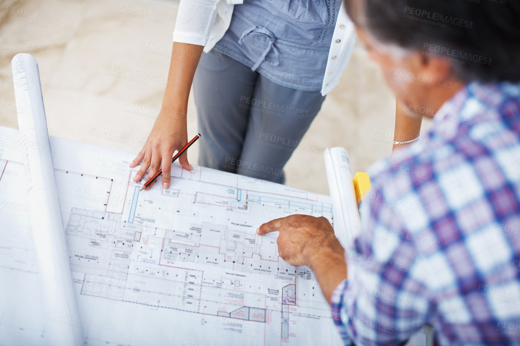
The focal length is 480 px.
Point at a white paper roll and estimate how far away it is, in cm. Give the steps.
Pixel: (342, 196)
Edge pixels: (335, 148), (350, 248)
Span in the image = √((350 - 335)² + (248 - 148)²) = 101 px
Actual span ≈ 20.7 cm
Depth = focal length · actual span / span in the image = 480 · 20.7 / 101 = 98.4 cm
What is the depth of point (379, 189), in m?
0.593
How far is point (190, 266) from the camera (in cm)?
87.0
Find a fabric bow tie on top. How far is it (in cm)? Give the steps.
Pixel: (267, 49)
Edge pixels: (252, 26), (273, 65)
Span in the image = √((273 - 252)² + (65 - 26)²) = 44 px
Actual span ≈ 9.7 cm
Depth = focal length · actual span / span in the image = 480 · 9.7 / 44 = 105.8 cm
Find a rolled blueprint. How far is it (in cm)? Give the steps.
Pixel: (44, 206)
Edge pixels: (21, 54), (65, 343)
Span in the image = √((65 - 21)² + (343 - 54)²) = 292 px
Actual span ≈ 51.6 cm
Depth = focal length · actual span / span in the image = 480 · 51.6 / 292 = 84.8 cm
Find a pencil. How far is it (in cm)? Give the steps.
Pixel: (172, 160)
Edge pixels: (140, 190), (199, 134)
Span in the image = √((199 - 140)² + (190 - 134)²) = 81 px
Actual span ≈ 16.1 cm
Depth = focal length · actual span / span in the image = 480 · 16.1 / 81 = 95.4 cm
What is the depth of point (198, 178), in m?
0.982
